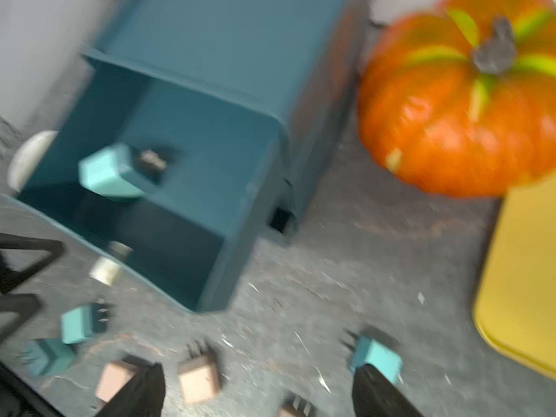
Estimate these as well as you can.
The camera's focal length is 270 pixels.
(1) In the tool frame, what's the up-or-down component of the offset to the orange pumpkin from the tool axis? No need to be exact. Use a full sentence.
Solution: For the arm to point straight at the orange pumpkin, its up/down shift in the gripper's own frame is 4 inches up.
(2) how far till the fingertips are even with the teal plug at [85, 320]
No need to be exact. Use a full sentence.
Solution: The forward distance from the fingertips along the tool axis to the teal plug at [85, 320] is 8 inches.
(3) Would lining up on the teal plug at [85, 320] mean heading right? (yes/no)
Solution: No.
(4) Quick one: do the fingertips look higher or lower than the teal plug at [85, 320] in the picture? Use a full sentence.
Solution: The fingertips are lower in the picture.
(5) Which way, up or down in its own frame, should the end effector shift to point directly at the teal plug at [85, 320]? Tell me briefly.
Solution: Move the gripper down.
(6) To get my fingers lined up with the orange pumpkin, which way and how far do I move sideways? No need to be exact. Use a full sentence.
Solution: Seen from the wrist camera, the orange pumpkin is offset from the fingertips by 8 inches to the right.
